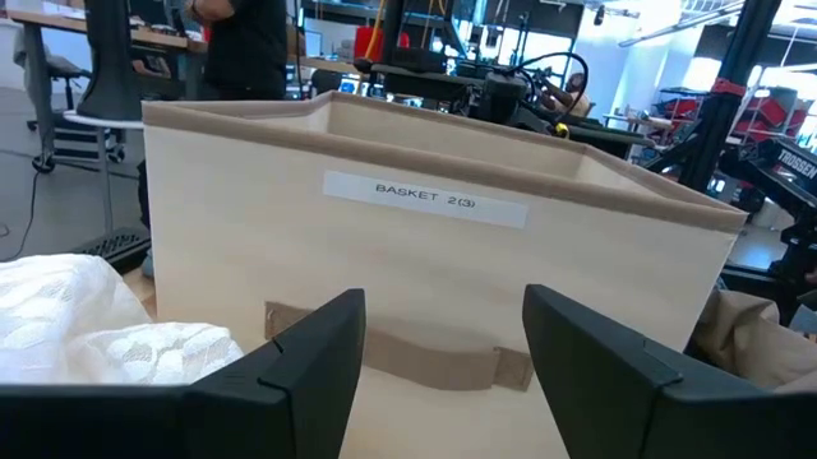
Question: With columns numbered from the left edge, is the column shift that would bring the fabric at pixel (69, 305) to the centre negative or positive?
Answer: positive

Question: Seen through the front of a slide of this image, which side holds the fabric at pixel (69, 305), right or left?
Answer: left

